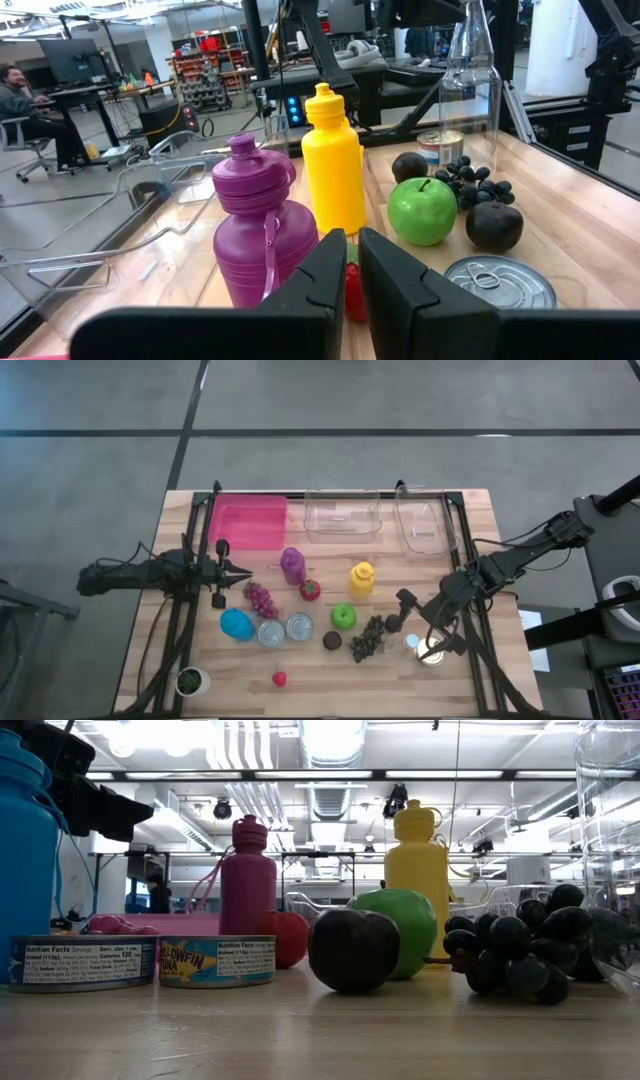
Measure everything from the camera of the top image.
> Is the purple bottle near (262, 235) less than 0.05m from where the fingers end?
nope
